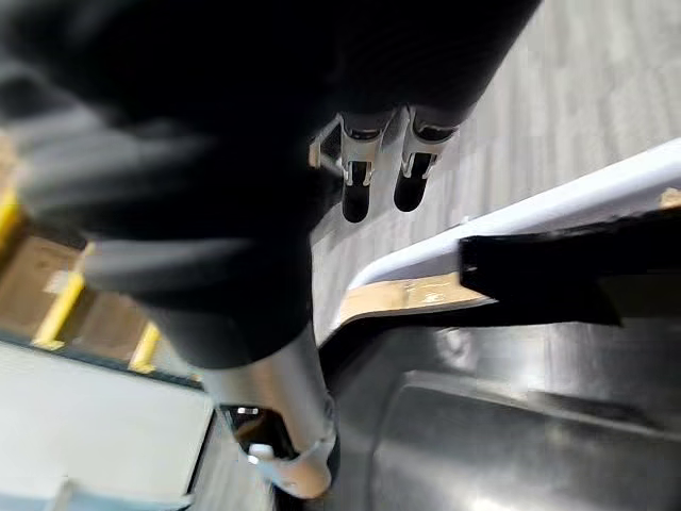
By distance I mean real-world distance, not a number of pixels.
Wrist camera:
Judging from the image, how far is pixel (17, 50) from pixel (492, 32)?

approx. 7.7 centimeters

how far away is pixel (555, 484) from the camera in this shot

approx. 13.7 centimeters

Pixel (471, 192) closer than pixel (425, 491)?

no

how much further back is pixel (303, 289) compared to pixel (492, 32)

approx. 2.8 centimeters

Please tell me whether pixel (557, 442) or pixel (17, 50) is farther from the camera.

pixel (557, 442)

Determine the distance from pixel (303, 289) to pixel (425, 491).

approx. 15.3 centimeters

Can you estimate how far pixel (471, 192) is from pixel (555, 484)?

approx. 82.6 centimeters

